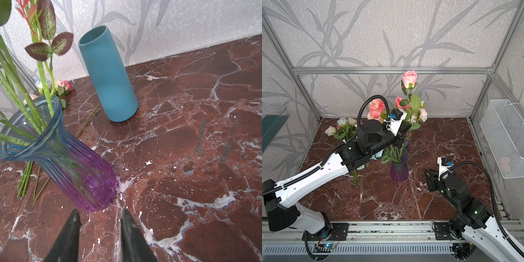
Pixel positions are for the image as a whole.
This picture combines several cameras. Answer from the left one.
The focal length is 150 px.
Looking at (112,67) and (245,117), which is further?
(245,117)

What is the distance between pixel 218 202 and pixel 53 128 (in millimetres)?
279

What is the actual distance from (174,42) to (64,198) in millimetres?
596

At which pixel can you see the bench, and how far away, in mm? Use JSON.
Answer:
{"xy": [211, 136], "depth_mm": 348}

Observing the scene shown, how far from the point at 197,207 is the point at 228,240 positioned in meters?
0.05

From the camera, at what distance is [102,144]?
0.41 m

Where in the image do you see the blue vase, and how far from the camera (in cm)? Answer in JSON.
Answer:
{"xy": [108, 75], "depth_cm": 32.9}

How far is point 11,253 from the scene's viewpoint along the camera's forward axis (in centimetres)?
28.2

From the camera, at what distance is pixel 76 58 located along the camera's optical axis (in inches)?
26.01

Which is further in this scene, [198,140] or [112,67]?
[198,140]

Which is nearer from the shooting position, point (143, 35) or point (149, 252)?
point (149, 252)

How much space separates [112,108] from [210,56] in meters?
0.33

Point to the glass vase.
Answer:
[75, 172]

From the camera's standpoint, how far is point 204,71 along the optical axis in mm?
470

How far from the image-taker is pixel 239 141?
32.9cm

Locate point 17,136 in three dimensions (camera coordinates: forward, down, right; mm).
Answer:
(185, 8, -165)

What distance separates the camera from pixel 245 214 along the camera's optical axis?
0.26 m

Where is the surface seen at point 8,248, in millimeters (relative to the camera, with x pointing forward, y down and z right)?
(290, 262, -288)

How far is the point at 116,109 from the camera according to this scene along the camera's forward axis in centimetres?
39.8

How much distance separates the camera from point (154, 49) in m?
0.60
